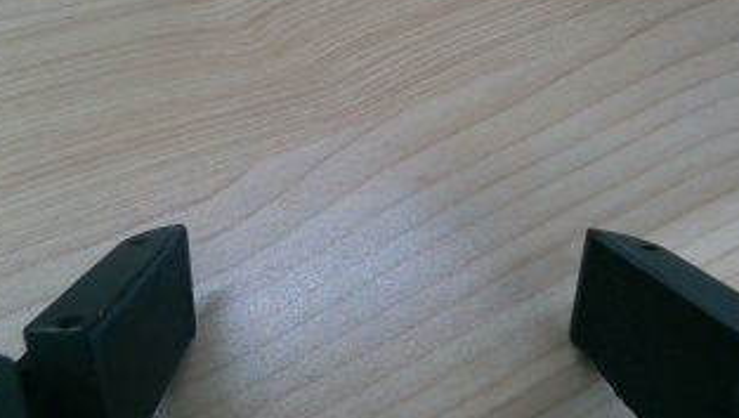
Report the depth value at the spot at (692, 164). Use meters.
0.130 m.
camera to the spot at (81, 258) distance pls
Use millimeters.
110 mm.
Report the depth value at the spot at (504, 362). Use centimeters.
10.5 cm.
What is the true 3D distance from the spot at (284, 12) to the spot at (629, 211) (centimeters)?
10.7 cm.
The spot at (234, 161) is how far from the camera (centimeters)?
12.4 cm.
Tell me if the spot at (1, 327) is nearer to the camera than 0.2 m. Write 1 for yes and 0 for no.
1
